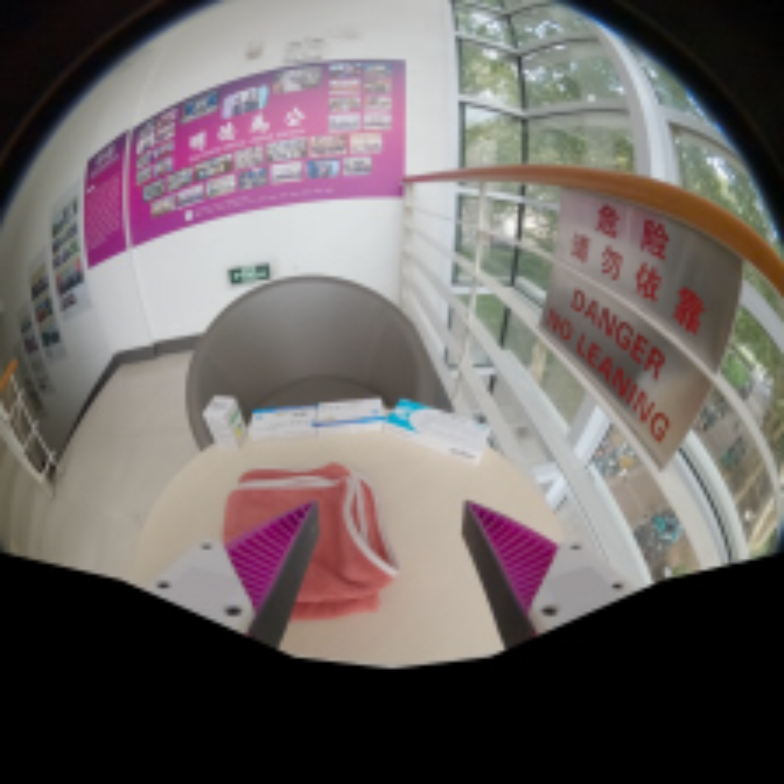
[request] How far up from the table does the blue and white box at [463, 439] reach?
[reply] About 2.5 cm
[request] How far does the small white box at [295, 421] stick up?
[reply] About 2.0 cm
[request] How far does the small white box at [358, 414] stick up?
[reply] About 2.2 cm
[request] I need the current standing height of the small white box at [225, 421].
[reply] About 7.3 cm
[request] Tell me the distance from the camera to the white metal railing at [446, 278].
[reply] About 215.8 cm
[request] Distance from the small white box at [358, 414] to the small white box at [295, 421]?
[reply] About 10.3 cm
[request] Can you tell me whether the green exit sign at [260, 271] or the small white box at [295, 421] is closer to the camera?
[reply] The small white box
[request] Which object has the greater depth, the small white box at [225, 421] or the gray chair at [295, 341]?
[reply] The gray chair
